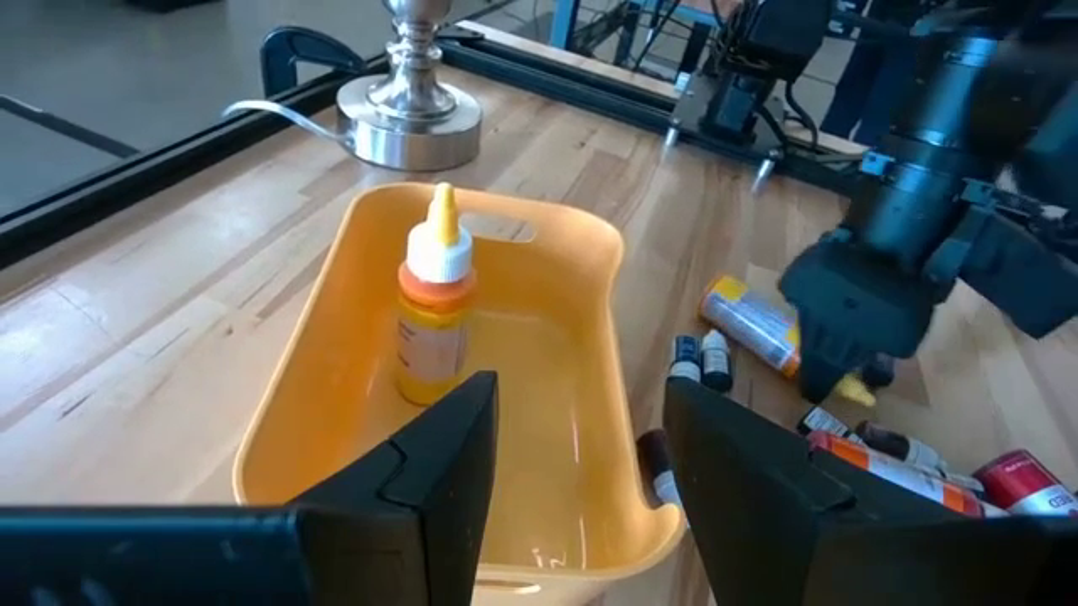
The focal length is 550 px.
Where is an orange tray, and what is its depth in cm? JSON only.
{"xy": [575, 536], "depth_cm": 24.8}
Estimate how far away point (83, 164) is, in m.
1.853
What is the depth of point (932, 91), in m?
0.242
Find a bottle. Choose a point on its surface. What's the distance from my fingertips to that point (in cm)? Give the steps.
Where the fingertips would meet: pixel (592, 402), depth: about 11.0 cm
Bottle: pixel (435, 276), depth: about 23.1 cm
Forward = object depth - fingertip depth = 23.1 - 11.0 = 12.1 cm
Right of the fingertips: about -5.5 cm
Down from the fingertips: about -3.2 cm
Straight-line distance = sqrt(forward^2 + right^2 + down^2) = sqrt(12.1^2 + (-5.5)^2 + (-3.2)^2) = 13.7 cm
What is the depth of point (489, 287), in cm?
33.2
